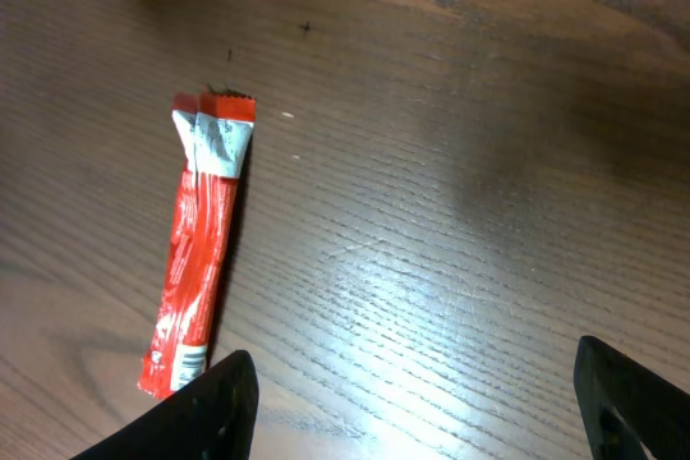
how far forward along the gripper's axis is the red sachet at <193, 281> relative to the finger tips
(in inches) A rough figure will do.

around 4 inches

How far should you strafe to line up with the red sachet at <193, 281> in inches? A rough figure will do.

left: 4 inches

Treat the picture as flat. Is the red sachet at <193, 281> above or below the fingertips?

above

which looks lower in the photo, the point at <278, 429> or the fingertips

the point at <278, 429>

